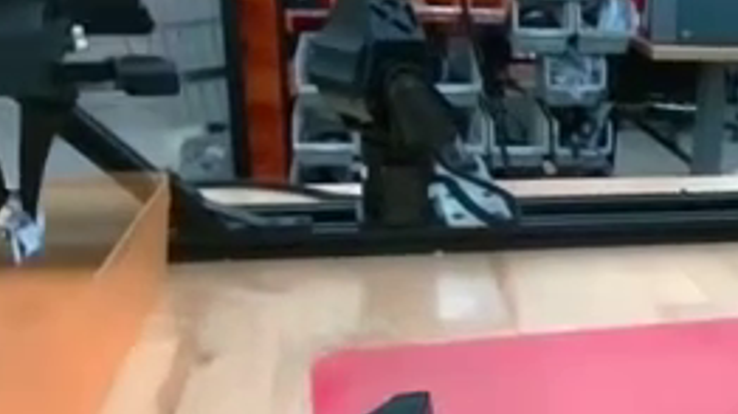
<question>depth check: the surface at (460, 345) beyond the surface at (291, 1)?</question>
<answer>no</answer>
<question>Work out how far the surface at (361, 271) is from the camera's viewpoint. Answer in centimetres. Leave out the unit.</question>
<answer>65.4</answer>
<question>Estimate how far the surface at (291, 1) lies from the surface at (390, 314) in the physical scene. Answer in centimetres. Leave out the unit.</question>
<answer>205.2</answer>
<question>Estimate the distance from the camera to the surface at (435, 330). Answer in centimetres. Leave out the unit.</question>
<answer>56.0</answer>
